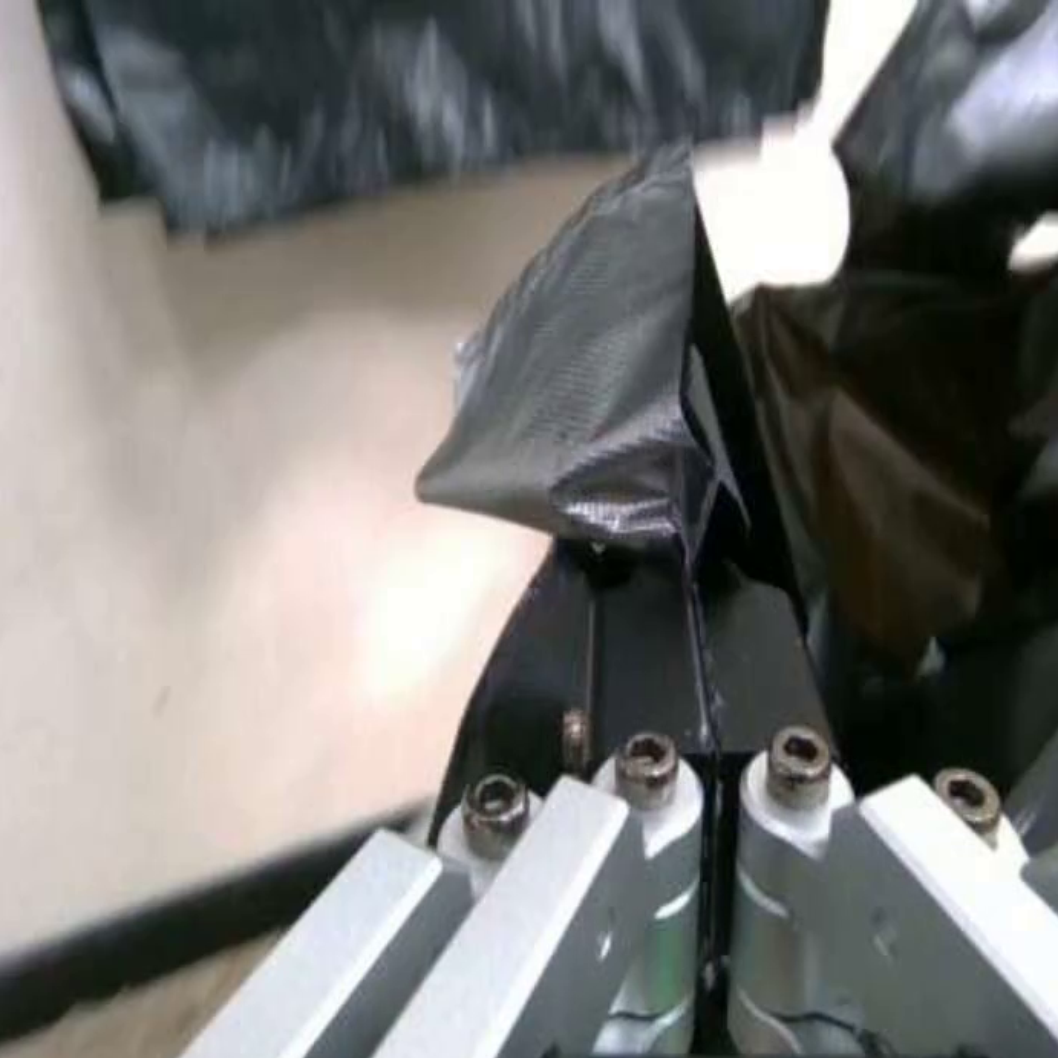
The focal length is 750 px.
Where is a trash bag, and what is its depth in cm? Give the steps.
Pixel: (257, 109)
Endpoints: (72, 115), (767, 115)
Apparent span = 767 - 72 = 695 px
Physical span ≈ 26.3 cm
Depth = focal length · physical span / apparent span = 750 · 26.3 / 695 = 28.4 cm
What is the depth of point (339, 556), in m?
0.440
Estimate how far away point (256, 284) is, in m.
0.375
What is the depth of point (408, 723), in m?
0.498
